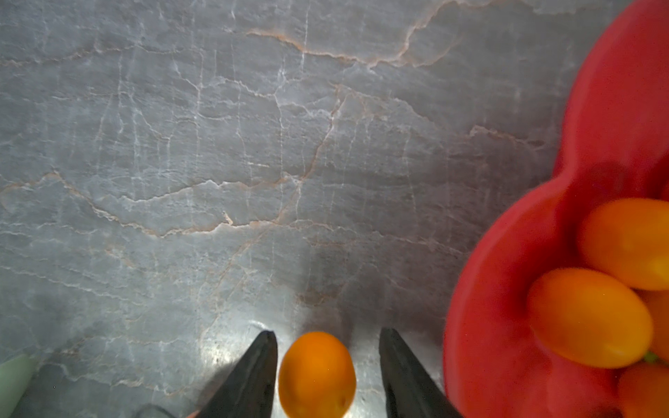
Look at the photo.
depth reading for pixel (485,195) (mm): 113
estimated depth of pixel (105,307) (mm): 126
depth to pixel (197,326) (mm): 122
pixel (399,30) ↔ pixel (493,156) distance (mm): 75
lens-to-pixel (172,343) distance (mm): 123
